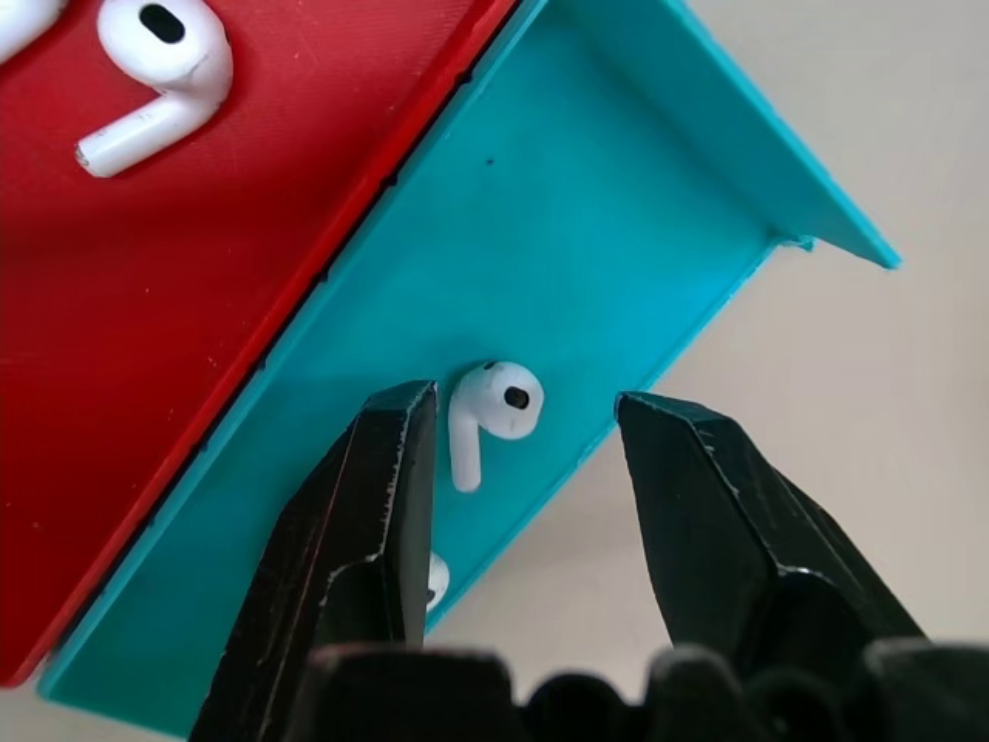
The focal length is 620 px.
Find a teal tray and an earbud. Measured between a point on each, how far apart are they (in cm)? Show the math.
Teal tray: at (618, 232), depth ≈ 12.0 cm
Earbud: at (490, 407), depth ≈ 11.8 cm
Gap across the image ≈ 4.2 cm
Depth gap = 12.0 - 11.8 = 0.2 cm
Total distance = √(gap across the image² + depth gap²) = √(4.2² + 0.2²) = 4.2 cm
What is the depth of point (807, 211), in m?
0.103
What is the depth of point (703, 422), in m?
0.080
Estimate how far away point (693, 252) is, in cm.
12.5
